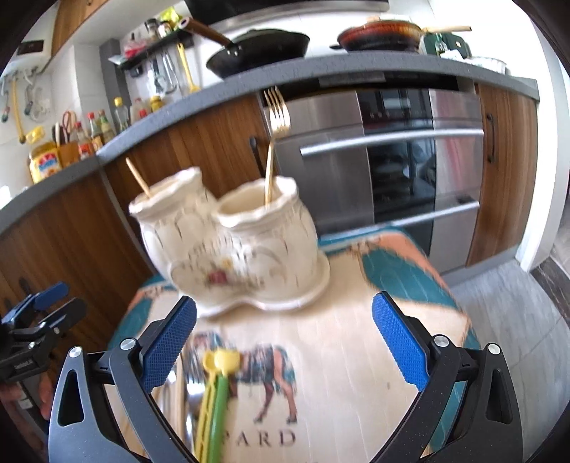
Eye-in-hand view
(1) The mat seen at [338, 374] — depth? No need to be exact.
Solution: 6 inches or so.
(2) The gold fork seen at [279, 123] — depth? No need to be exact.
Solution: 8 inches or so.
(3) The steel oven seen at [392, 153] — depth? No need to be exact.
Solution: 17 inches or so.
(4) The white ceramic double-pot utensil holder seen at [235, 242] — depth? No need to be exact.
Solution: 7 inches or so.
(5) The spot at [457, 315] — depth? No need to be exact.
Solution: 6 inches or so.
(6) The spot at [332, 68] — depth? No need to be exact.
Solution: 13 inches or so.
